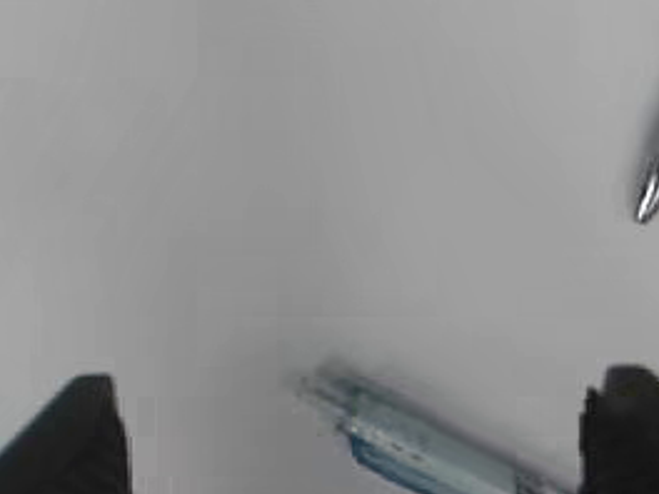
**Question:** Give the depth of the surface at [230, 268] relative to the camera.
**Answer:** about 11.0 in

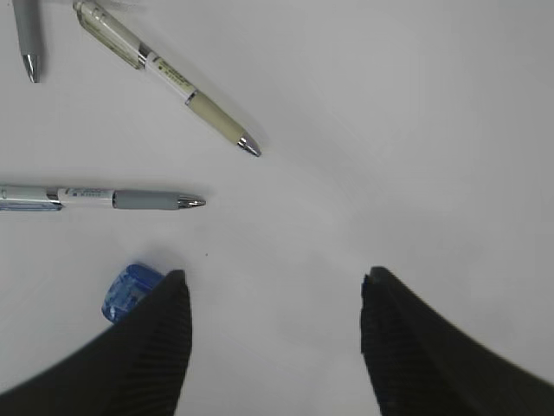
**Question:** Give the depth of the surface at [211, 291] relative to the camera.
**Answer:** about 11.4 in

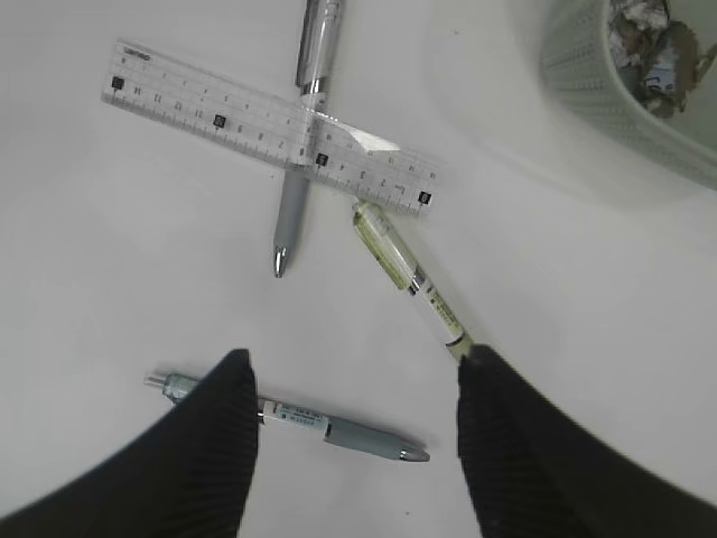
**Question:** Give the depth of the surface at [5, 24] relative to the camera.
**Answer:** about 9.7 in

